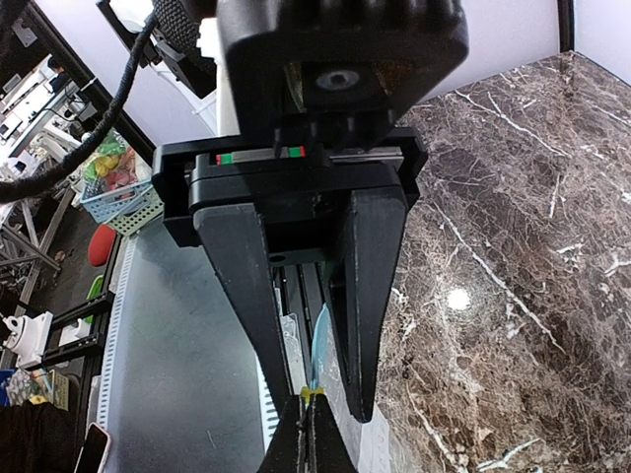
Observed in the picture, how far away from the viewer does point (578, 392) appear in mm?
248

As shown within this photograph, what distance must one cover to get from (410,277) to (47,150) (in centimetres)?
124.3

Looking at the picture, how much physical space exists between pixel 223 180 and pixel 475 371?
0.345 metres

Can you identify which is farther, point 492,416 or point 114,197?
point 114,197

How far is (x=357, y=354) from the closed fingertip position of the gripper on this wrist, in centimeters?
2.4

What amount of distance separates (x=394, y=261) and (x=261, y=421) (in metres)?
0.370

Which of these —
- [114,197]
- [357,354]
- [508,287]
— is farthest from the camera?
[114,197]

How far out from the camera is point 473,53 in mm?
592

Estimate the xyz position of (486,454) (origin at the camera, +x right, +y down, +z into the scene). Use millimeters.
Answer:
(183, 221, 261)

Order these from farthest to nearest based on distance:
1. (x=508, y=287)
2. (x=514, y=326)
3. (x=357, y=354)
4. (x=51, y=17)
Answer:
(x=51, y=17) → (x=508, y=287) → (x=514, y=326) → (x=357, y=354)

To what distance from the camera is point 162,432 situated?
16.89 inches

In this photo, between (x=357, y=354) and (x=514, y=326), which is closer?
(x=357, y=354)

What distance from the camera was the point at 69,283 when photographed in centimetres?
244.4

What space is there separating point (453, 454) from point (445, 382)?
0.082 m

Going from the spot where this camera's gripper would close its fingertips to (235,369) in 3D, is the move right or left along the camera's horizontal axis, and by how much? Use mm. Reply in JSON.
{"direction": "left", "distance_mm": 102}

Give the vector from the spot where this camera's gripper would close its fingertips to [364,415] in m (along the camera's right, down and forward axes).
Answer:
(0.019, 0.009, 0.009)

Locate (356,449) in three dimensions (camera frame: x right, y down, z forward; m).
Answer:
(0.055, 0.235, 0.321)

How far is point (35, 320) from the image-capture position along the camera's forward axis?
706 millimetres

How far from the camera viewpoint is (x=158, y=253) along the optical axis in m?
0.698

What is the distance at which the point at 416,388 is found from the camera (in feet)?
1.108

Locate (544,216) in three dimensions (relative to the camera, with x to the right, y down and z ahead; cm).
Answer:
(32.3, -2.8, 37.9)

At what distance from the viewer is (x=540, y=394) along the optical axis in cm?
26.9

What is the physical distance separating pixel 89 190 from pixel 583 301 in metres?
0.966

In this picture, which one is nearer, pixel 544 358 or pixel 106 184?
pixel 544 358

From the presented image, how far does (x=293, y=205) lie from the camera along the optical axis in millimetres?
109

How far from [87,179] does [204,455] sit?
688 mm

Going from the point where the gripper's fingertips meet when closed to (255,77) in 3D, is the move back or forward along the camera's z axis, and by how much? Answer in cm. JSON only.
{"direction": "back", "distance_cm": 4.9}
